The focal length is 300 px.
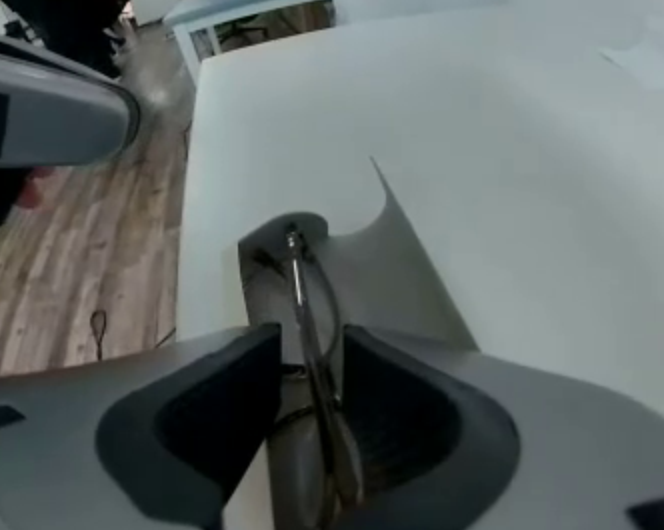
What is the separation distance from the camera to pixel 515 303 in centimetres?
14.7

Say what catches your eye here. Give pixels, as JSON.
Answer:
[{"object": "grey glasses case", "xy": [383, 265]}]

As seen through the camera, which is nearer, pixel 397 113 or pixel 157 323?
pixel 397 113

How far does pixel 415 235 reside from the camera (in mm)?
174

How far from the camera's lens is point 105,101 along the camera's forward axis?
7.2 centimetres

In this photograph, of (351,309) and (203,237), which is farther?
(203,237)

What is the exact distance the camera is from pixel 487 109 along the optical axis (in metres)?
0.225

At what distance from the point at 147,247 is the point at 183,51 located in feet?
2.665

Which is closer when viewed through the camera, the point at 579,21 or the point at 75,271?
the point at 579,21

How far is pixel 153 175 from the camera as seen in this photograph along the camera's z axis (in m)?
1.417

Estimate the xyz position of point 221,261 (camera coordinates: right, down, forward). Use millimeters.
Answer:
(-64, -1, 173)

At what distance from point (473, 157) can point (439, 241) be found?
80 mm

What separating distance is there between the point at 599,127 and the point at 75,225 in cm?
189.4

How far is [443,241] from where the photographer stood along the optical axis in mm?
169

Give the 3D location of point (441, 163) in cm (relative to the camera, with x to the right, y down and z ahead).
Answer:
(7.8, -6.9, 19.8)

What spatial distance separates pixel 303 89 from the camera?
0.271 meters

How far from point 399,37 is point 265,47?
196mm

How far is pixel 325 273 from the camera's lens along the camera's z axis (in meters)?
0.158
